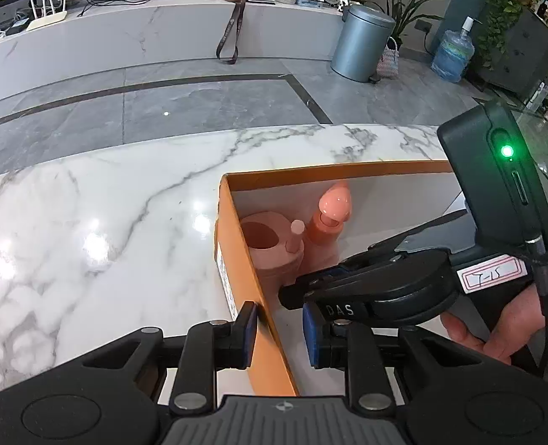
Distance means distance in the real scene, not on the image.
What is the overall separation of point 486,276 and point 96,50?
155.9 cm

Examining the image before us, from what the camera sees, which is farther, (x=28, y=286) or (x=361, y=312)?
(x=28, y=286)

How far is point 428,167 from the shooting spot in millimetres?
266

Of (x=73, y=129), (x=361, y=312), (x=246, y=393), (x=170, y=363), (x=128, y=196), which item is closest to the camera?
(x=170, y=363)

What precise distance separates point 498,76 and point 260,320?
3.099 meters

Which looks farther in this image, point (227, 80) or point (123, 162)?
point (227, 80)

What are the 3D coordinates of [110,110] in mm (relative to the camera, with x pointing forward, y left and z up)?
(1030, 625, 430)

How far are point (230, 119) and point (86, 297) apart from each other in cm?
96.7

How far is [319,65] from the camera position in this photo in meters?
1.547

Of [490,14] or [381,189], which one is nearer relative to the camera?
[381,189]

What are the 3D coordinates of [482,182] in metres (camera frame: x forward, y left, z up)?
(0.111, -0.088, 0.018)

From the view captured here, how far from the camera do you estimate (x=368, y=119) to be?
1.295 metres

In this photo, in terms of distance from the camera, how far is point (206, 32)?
1.264m

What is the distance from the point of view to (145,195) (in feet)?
1.053

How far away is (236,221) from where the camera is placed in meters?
0.173

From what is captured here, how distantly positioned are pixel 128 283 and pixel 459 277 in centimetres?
25.7

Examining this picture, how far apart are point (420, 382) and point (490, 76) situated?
3.009 metres

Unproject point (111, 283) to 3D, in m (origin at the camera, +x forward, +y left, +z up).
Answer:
(0.256, 0.148, -0.054)

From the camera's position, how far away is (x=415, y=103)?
154.0 cm

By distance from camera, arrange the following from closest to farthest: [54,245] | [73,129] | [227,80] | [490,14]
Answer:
[54,245]
[73,129]
[227,80]
[490,14]

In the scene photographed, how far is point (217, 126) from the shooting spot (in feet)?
3.485

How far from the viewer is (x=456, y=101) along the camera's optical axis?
177.4 centimetres

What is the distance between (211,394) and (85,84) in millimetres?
1498
